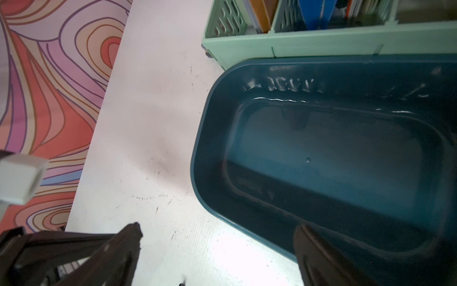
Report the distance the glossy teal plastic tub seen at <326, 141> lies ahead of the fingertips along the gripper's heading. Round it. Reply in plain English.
The gripper's remaining advance to be level with the glossy teal plastic tub seen at <326, 141> is 11 centimetres.
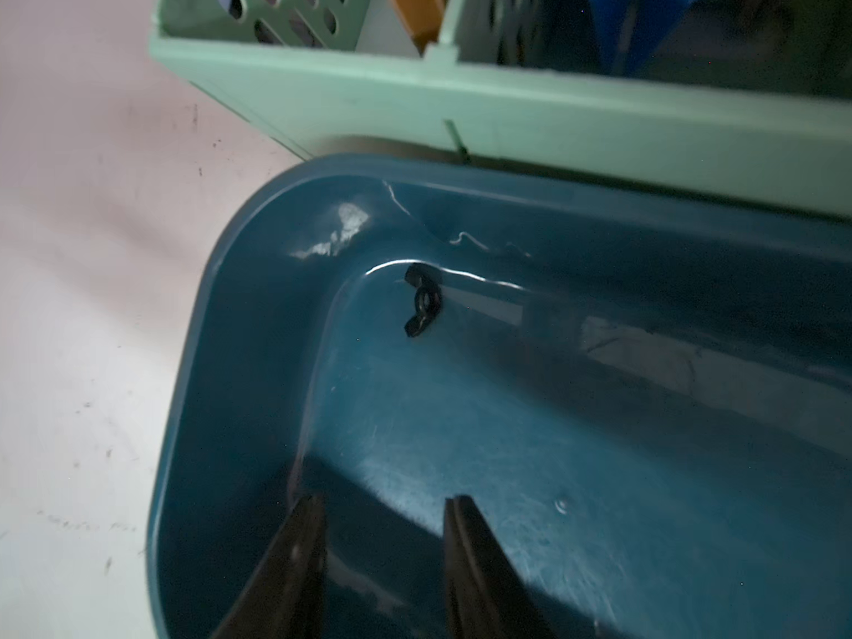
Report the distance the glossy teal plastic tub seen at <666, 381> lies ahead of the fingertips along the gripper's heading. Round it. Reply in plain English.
The gripper's remaining advance to be level with the glossy teal plastic tub seen at <666, 381> is 4 centimetres.
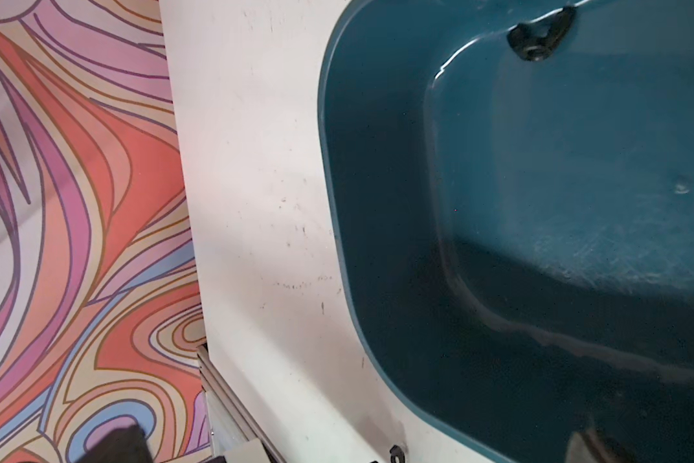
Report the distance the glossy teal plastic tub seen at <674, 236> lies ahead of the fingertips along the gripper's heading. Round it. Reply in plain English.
The gripper's remaining advance to be level with the glossy teal plastic tub seen at <674, 236> is 7 centimetres.
